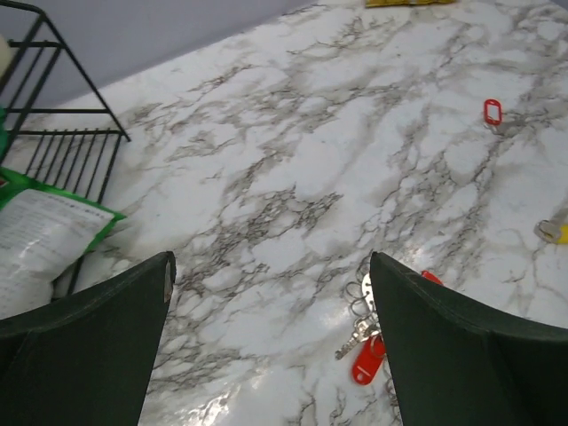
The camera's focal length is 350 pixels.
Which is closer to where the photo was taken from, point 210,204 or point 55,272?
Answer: Point 55,272.
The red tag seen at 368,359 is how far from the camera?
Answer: 323 millimetres.
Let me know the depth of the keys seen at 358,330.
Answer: 338 millimetres.
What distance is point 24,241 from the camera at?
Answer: 275 millimetres.
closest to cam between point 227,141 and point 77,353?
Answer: Point 77,353.
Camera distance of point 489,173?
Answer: 428 millimetres.
